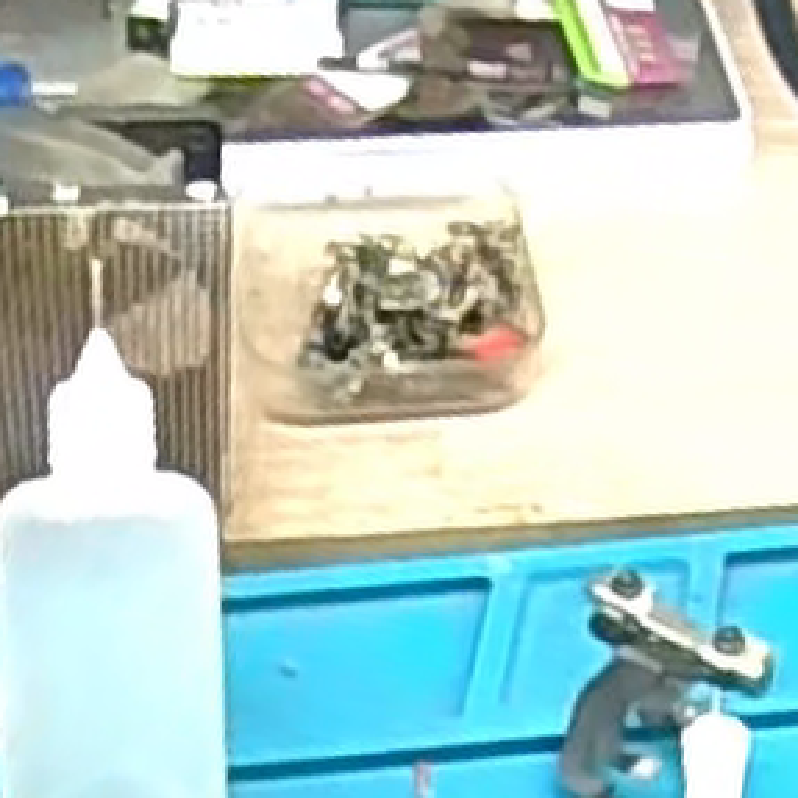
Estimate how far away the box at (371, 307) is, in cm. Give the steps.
Edge pixels: (236, 311), (546, 311)
Physical span ≈ 6.4 cm
Span in the image = 546 - 236 = 310 px
Focal length ≈ 2080 px
Depth = focal length · physical span / span in the image = 2080 · 6.4 / 310 = 42.9 cm
